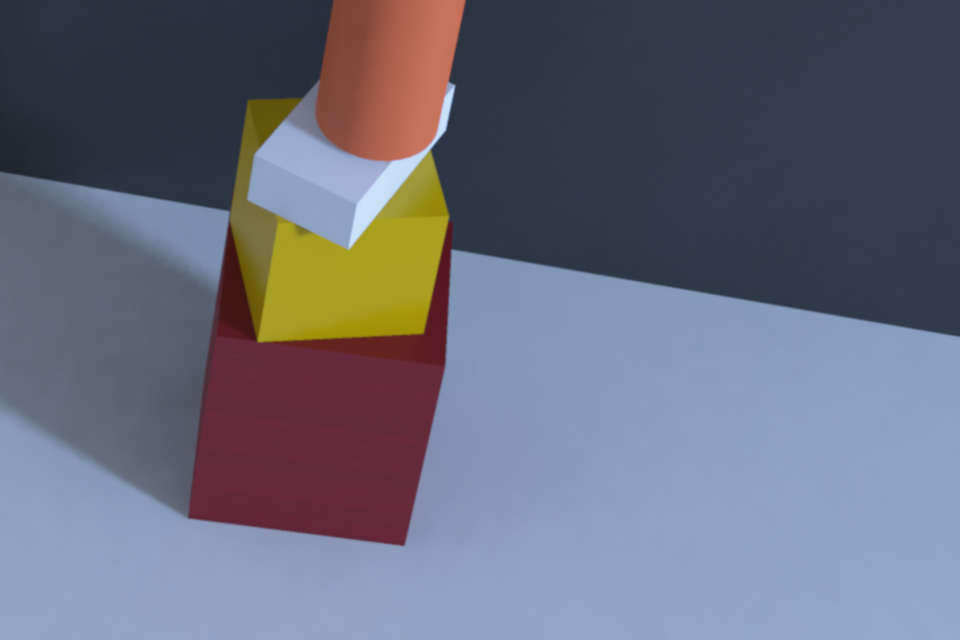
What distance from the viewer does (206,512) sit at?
3.677ft

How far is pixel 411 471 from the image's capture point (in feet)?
3.620

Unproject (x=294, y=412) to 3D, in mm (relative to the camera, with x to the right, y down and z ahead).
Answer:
(-56, 28, 1085)

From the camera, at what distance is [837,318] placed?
4.032 feet

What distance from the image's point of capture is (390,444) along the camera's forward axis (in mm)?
1095

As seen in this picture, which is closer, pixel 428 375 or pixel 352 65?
pixel 352 65

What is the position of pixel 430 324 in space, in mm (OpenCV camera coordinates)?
(-15, 1, 1079)

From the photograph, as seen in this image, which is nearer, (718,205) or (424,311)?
(424,311)

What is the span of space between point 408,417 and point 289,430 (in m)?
0.037

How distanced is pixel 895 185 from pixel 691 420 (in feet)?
0.337

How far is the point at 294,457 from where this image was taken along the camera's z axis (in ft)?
3.610

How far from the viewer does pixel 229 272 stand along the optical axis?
108.1 centimetres

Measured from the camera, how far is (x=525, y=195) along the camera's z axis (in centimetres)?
120.1

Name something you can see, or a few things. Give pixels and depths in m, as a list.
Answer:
- block (316,421): 1.088 m

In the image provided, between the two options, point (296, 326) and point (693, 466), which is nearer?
point (296, 326)

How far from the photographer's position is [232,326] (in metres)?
1.066

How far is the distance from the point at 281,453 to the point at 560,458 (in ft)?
0.358

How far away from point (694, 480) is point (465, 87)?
0.148 meters
